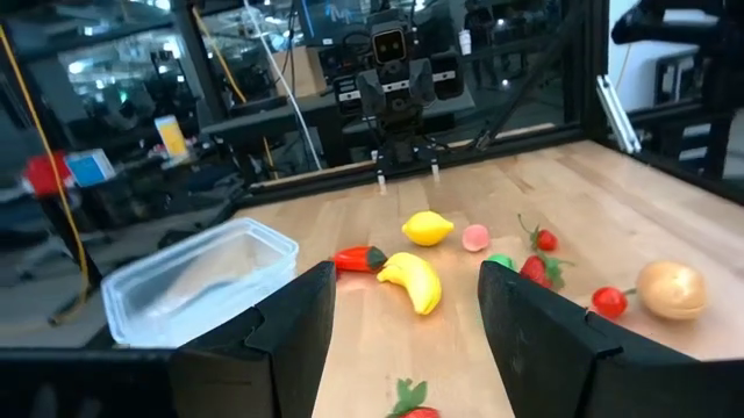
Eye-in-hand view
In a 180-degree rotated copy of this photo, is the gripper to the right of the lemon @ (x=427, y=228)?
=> yes
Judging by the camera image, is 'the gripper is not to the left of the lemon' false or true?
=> false
